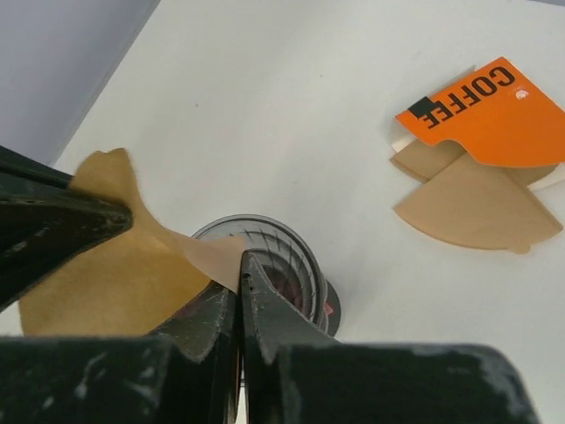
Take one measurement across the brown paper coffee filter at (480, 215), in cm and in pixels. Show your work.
Actual span ≈ 9.5 cm
Opposite edges: (450, 242), (521, 181)
Apparent span = √((521 - 450)² + (242 - 181)²) = 94 px
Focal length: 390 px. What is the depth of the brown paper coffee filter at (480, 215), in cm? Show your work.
Distance = focal length · actual span / apparent span = 390 · 9.5 / 94 = 39.4 cm
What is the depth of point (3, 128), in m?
0.605
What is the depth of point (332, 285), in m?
0.431
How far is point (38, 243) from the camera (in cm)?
14.9
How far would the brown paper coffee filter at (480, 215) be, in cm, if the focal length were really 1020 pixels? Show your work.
Distance = focal length · actual span / apparent span = 1020 · 9.5 / 94 = 103.1 cm
